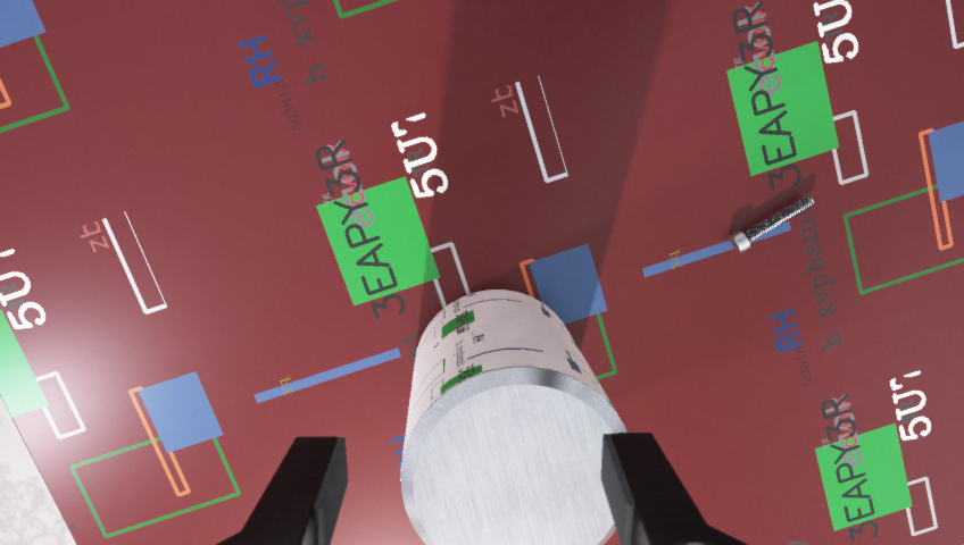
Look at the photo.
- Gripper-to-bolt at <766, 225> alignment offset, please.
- Pointing the fingers straight at the bolt at <766, 225> calls for a shift of 5.1in to the right and 0.2in up.
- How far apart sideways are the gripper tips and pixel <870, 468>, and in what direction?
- The arm's lateral step to align the jaws with pixel <870, 468> is 7.7in to the right.
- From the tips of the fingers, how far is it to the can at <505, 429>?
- The gap between the jaw tips and the can at <505, 429> is about 2.9in.
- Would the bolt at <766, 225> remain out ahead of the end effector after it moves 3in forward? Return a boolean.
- True
